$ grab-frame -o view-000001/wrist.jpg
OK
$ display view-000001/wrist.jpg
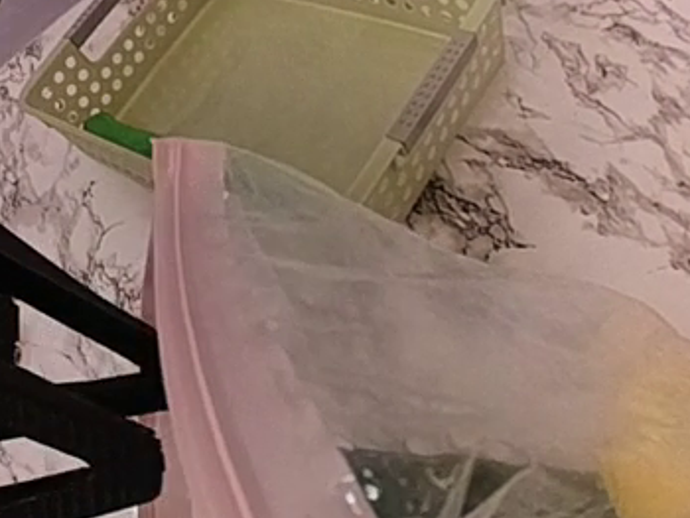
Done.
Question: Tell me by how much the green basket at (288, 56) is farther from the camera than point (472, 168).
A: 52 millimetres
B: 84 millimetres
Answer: B

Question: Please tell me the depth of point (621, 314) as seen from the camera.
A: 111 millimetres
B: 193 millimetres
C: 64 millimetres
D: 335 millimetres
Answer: D

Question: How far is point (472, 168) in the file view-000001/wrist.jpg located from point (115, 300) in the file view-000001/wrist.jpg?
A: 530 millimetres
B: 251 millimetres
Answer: B

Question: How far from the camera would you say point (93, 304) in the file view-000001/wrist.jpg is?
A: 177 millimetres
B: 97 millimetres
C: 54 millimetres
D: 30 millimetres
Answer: A

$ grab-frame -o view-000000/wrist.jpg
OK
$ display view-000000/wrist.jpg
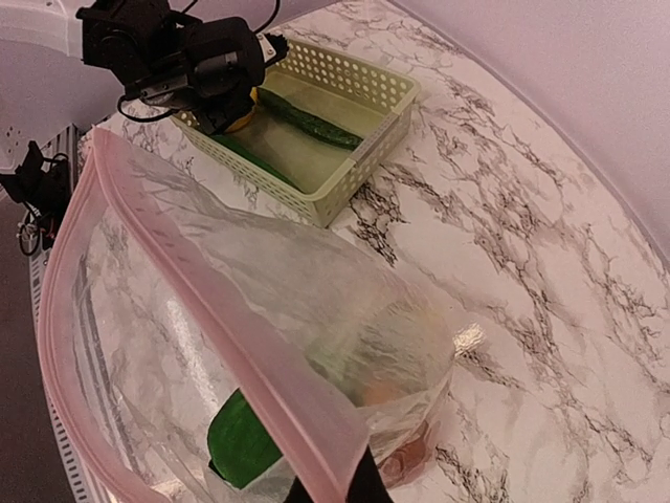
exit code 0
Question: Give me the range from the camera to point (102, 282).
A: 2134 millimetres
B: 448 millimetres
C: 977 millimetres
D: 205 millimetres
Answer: B

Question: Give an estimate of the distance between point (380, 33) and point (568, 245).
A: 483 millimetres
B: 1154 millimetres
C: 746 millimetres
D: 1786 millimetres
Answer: A

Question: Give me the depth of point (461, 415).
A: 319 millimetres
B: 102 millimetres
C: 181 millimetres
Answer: A

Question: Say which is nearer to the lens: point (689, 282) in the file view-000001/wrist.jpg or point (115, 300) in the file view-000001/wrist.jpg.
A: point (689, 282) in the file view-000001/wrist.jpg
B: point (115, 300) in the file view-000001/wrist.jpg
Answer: A

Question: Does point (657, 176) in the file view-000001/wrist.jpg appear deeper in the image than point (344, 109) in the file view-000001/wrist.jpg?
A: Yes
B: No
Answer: B

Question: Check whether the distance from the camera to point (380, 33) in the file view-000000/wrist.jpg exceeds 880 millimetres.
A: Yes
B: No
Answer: B

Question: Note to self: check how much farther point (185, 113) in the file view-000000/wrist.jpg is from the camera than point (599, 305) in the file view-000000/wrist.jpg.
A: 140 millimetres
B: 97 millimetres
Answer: A

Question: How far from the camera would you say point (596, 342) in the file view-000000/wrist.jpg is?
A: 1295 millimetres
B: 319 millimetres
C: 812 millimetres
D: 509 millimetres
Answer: B

